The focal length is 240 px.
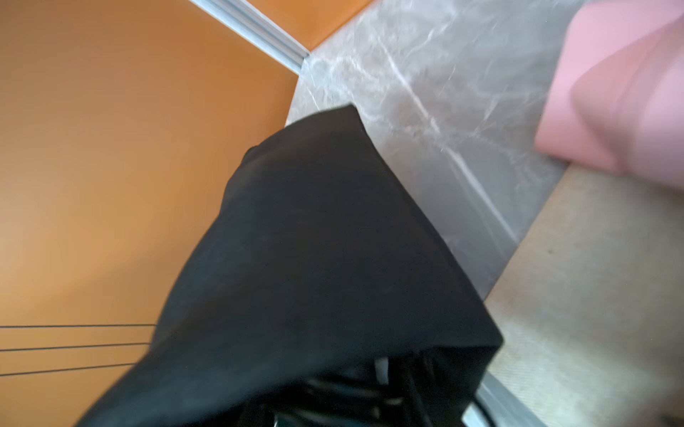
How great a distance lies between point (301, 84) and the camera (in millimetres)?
522

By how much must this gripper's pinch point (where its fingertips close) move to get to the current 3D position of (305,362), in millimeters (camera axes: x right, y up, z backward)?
(-8, 16, 37)

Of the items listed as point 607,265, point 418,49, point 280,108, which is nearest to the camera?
point 607,265

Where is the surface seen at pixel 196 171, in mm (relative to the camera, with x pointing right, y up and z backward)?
(-289, 73, -503)

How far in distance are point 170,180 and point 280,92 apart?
308 mm

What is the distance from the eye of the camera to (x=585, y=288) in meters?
0.122

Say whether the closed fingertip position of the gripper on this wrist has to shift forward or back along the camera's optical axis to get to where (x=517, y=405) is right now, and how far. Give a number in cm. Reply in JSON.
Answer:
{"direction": "forward", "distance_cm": 4.0}

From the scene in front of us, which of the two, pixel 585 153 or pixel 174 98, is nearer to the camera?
pixel 585 153

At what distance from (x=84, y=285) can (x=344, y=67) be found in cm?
57.5

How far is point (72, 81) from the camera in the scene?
1.275 feet

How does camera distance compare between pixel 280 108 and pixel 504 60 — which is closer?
pixel 504 60

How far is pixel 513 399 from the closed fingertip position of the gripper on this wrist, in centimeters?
12.2

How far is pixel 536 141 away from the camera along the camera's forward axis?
144mm

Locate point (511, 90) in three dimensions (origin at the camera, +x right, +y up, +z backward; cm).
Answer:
(13.3, 8.3, -17.9)

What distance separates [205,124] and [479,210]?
0.526 metres

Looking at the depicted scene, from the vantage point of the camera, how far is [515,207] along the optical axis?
159mm

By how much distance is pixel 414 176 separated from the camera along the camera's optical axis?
229 mm

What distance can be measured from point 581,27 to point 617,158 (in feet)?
0.199

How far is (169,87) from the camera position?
1.516ft

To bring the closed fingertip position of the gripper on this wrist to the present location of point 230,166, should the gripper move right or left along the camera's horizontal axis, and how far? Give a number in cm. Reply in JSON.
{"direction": "left", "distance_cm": 23.4}

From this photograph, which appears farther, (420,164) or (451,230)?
(420,164)

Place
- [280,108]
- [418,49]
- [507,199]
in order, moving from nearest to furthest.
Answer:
1. [507,199]
2. [418,49]
3. [280,108]

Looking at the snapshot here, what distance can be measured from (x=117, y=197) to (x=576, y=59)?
60.7 centimetres

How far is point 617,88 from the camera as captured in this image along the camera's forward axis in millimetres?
98

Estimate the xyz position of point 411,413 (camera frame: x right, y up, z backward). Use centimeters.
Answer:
(2.0, -4.9, -6.2)

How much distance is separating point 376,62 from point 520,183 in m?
0.245

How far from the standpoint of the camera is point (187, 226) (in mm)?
503
